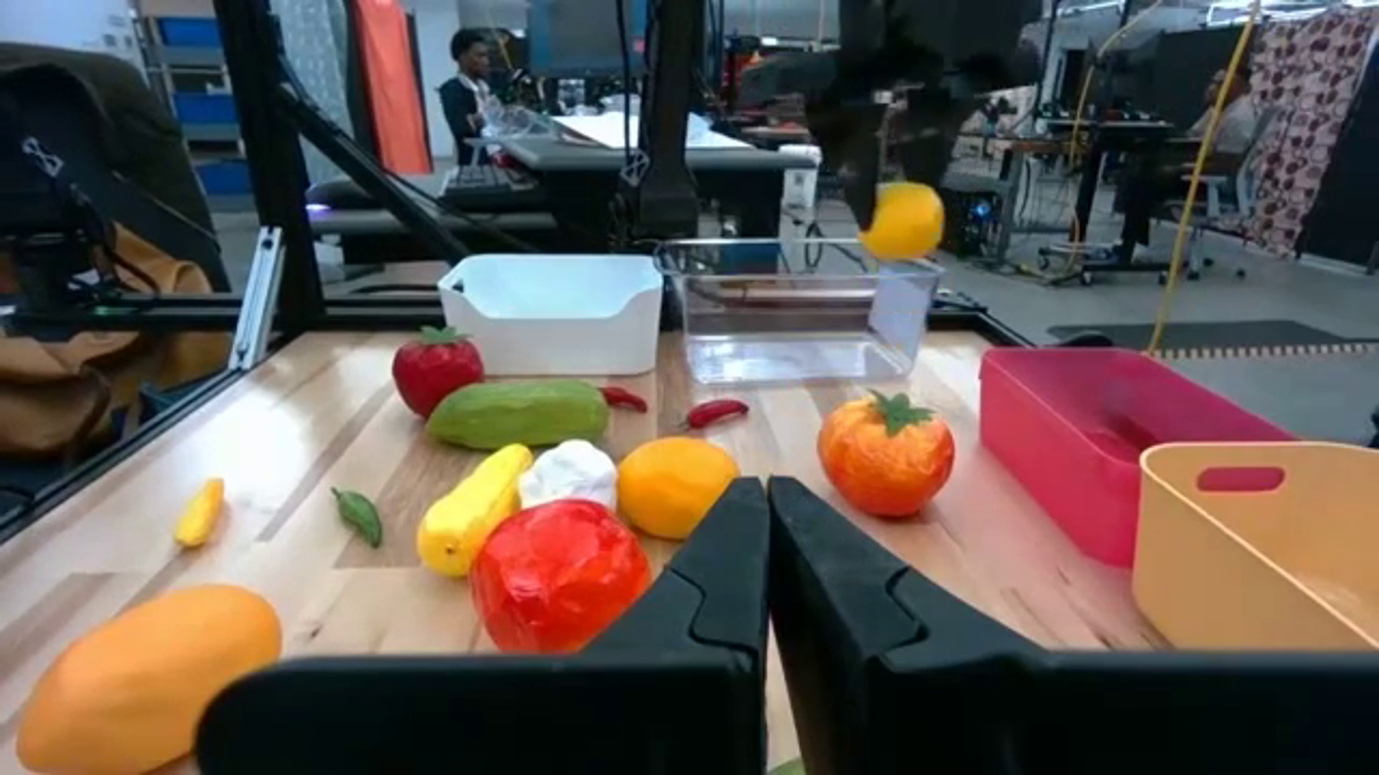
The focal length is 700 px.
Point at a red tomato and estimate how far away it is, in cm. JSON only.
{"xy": [438, 364], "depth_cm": 50.6}
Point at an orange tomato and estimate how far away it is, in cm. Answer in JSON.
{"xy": [884, 438], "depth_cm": 40.4}
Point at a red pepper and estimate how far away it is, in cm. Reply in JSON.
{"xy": [634, 405], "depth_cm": 56.3}
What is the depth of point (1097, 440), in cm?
52.7
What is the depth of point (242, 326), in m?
0.644
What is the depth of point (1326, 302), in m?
3.941
